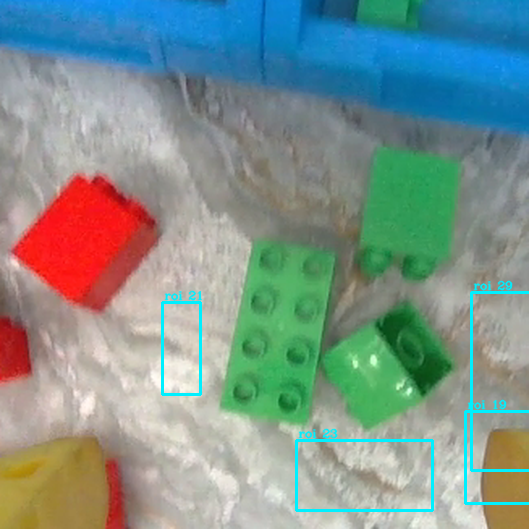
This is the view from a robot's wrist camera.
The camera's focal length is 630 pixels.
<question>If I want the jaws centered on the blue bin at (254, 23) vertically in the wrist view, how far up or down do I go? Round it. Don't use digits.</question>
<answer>Up: four centimetres</answer>
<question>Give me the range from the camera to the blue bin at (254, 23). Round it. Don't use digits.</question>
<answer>Twenty-one centimetres</answer>
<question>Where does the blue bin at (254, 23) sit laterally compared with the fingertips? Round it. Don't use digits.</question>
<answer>Left: one centimetre</answer>
